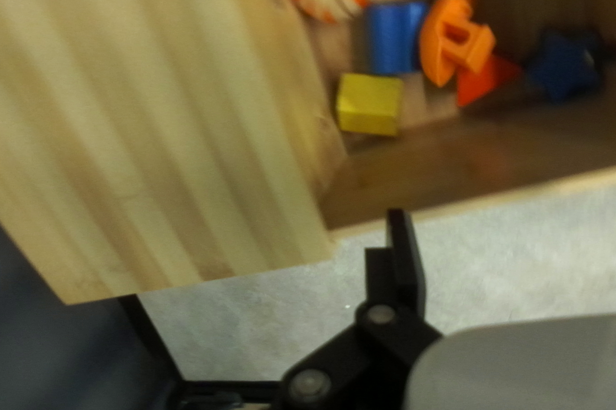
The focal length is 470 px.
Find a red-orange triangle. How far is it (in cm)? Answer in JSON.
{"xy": [484, 78], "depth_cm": 29.7}
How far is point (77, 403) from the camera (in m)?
0.550
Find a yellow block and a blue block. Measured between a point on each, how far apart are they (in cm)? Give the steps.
Yellow block: at (369, 105), depth: about 30.3 cm
Blue block: at (395, 37), depth: about 28.0 cm
Gap in the image plane: about 3.9 cm
Depth gap = 30.3 - 28.0 = 2.3 cm
Straight-line distance = sqrt(gap in the image plane^2 + depth gap^2) = sqrt(3.9^2 + 2.3^2) = 4.5 cm
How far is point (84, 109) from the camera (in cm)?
21.3
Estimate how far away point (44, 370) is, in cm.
51.7
